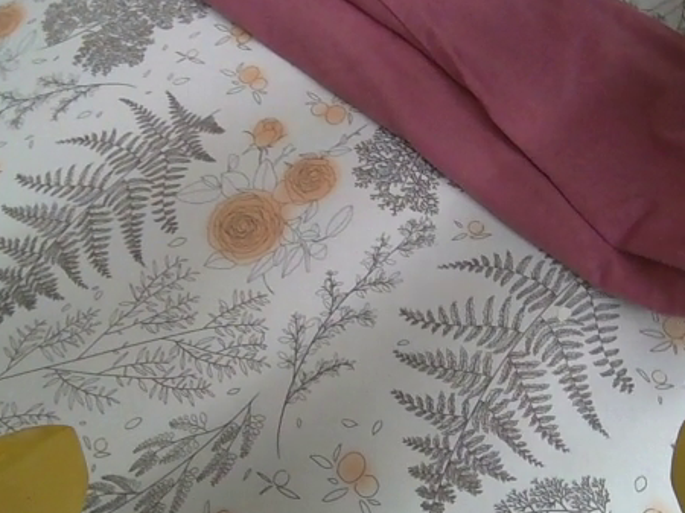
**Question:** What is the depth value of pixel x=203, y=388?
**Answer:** 0.276 m.

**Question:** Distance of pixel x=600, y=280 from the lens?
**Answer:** 0.266 m.

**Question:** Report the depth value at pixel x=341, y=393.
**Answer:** 0.267 m.

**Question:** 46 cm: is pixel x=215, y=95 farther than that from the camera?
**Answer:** No.

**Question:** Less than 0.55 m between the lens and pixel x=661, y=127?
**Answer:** Yes.

